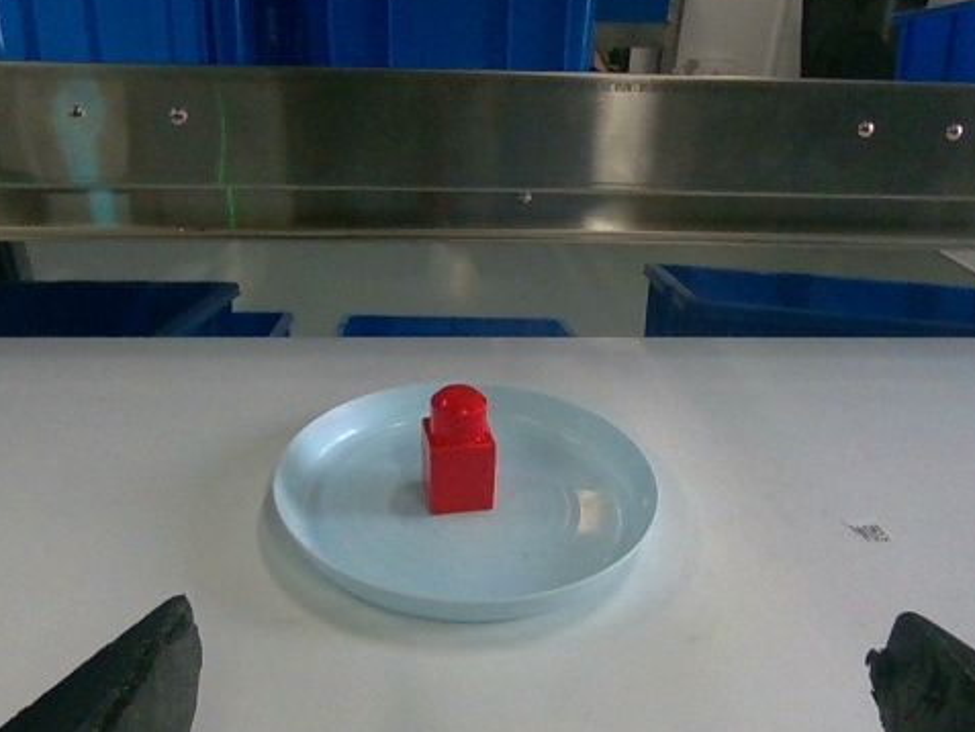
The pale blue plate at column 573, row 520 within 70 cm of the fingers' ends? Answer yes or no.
Yes.
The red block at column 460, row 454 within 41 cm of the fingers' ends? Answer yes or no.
Yes.
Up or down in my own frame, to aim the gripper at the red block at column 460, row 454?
Down.
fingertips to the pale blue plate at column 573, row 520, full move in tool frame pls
4.1 cm to the right / 16.0 cm down / 25.1 cm forward.
